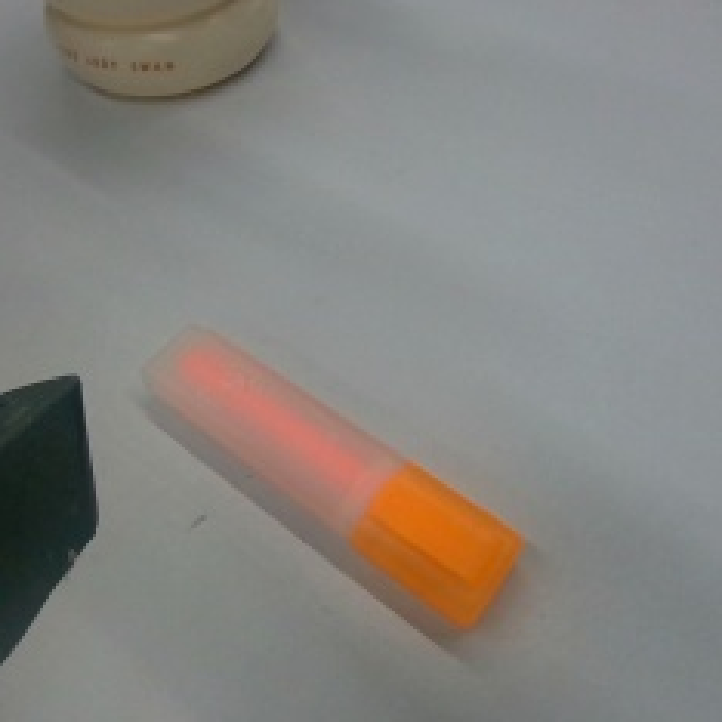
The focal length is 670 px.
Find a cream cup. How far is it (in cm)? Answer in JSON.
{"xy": [158, 32], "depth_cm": 26.4}
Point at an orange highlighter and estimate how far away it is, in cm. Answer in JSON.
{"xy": [331, 467], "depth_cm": 17.1}
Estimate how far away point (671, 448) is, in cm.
18.7
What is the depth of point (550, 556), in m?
0.172
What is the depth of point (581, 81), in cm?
28.6
